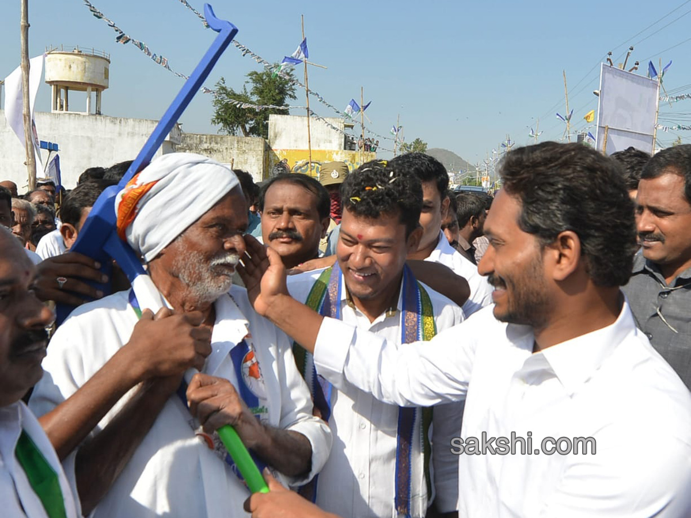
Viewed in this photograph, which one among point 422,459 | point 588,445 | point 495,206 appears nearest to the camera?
point 588,445

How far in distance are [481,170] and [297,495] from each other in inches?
2597

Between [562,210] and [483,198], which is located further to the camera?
[483,198]

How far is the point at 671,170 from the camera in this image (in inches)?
126

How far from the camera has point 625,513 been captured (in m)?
1.52

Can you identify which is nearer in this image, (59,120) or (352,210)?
(352,210)

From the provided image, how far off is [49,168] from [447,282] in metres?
11.4

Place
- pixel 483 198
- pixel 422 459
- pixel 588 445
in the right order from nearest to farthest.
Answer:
1. pixel 588 445
2. pixel 422 459
3. pixel 483 198

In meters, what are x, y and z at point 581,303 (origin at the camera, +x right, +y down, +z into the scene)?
(0.71, 0.13, 1.82)

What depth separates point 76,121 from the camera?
91.5 ft

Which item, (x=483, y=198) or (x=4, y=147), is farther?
(x=4, y=147)

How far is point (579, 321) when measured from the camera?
5.97 feet

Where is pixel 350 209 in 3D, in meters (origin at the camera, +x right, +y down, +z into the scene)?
(0.02, -0.21, 2.61)

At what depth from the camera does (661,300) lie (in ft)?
10.3

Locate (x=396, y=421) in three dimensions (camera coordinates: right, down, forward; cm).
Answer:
(21, 66, 246)

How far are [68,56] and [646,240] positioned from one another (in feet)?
106

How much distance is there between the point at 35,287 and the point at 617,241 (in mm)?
1642

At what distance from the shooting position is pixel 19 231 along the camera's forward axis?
6.15m

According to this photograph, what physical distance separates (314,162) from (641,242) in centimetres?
3003

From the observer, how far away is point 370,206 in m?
2.56

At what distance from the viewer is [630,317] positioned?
5.92 feet

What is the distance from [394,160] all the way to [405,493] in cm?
280

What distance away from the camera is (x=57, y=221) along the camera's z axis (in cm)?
877
